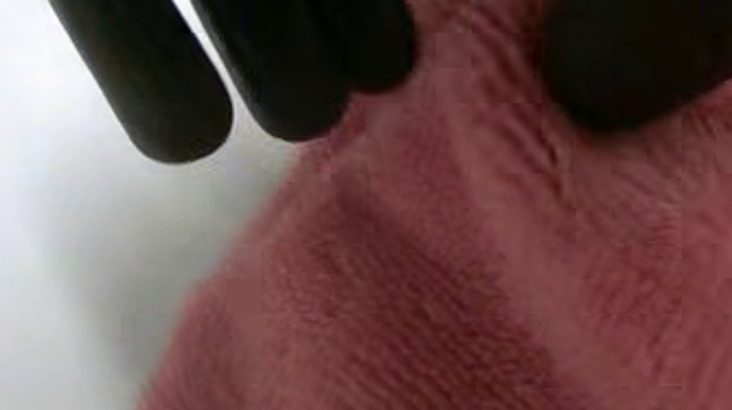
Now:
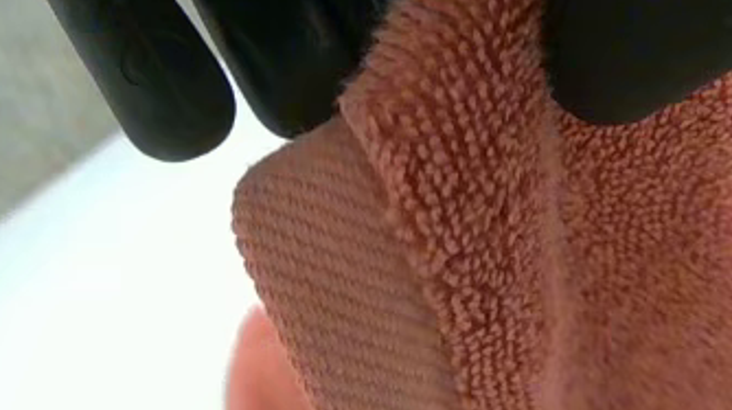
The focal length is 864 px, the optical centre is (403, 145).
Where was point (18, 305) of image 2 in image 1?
out of view
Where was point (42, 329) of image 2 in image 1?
out of view
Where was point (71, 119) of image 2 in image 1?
out of view
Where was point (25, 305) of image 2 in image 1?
out of view
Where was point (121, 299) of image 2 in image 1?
out of view
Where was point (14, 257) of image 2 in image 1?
out of view
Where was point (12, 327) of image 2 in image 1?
out of view
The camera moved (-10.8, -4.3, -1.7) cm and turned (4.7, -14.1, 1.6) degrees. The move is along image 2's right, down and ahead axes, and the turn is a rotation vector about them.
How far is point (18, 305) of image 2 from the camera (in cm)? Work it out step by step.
Match in image 1: out of view, so can't triangulate
Depth ≈ 51.6 cm
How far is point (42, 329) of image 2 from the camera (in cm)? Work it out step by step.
Match in image 1: out of view, so can't triangulate
Depth ≈ 47.6 cm
